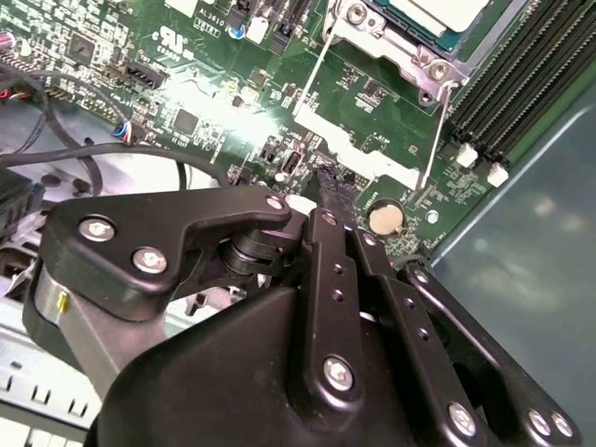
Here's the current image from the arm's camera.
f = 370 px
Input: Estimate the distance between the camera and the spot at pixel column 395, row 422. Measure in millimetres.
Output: Approximately 68 mm.
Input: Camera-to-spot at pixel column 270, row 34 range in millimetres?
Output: Somewhere near 158 mm.
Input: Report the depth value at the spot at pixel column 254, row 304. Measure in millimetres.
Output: Depth: 80 mm.
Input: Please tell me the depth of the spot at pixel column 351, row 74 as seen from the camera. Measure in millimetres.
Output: About 179 mm from the camera.
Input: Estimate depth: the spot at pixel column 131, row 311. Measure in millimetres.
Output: Around 68 mm.
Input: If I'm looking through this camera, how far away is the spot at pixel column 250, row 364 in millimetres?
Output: The spot at pixel column 250, row 364 sits about 65 mm away.
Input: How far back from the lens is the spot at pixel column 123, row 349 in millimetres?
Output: Looks like 64 mm.
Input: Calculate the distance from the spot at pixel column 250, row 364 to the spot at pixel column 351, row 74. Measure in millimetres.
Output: Straight line: 154 mm.
